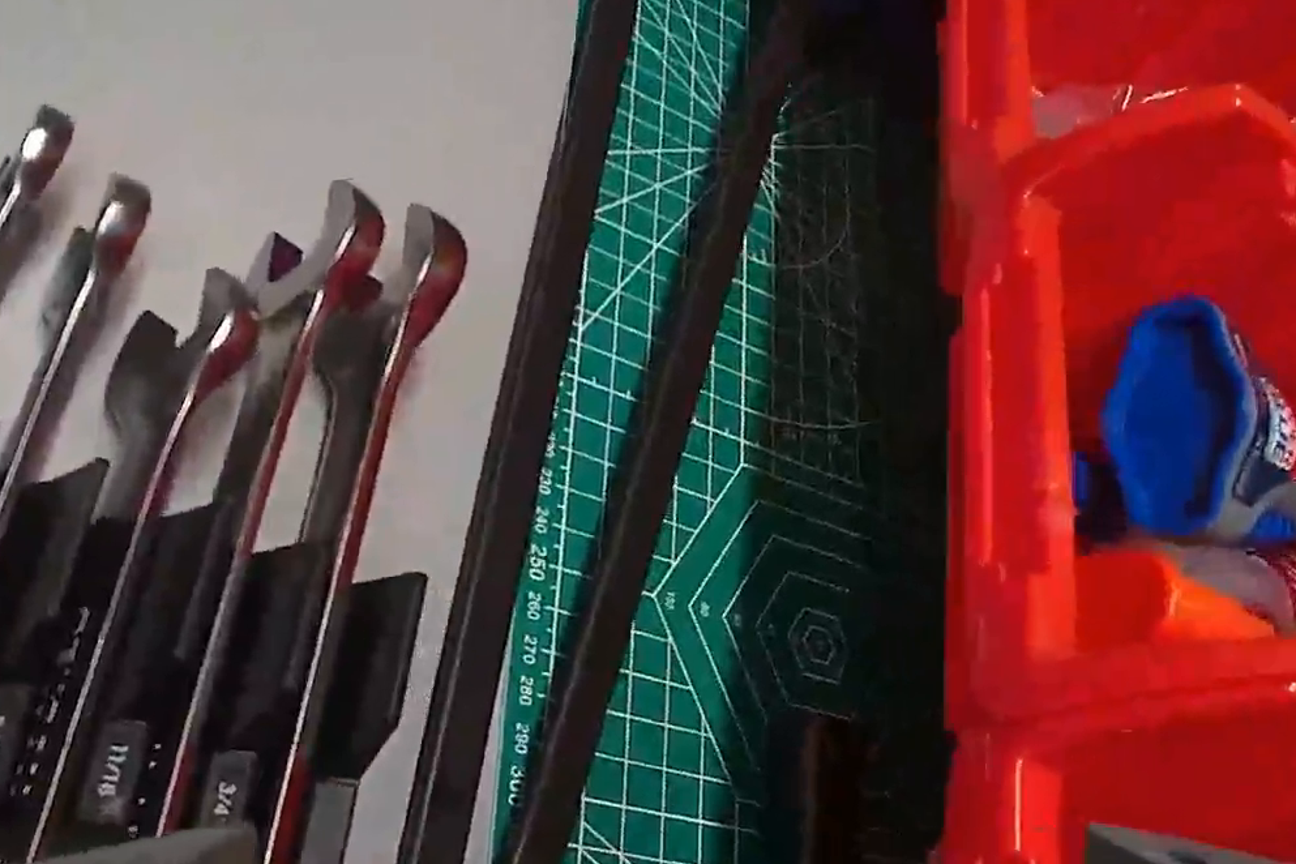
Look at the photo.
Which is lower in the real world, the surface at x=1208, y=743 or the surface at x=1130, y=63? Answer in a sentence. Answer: It's the surface at x=1130, y=63.
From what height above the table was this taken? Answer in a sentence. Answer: It's 0.232 metres up.
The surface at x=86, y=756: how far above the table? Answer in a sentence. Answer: Its height is 0.022 metres.
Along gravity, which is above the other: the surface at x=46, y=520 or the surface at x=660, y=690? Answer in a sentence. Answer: The surface at x=46, y=520 is higher.
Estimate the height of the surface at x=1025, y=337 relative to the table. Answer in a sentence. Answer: It's 0.119 metres up.
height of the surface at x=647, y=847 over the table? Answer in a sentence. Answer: It's 0.000 metres up.
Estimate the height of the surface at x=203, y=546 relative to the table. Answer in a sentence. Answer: Its height is 0.026 metres.
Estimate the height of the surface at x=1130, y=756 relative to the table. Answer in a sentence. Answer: It's 0.129 metres up.
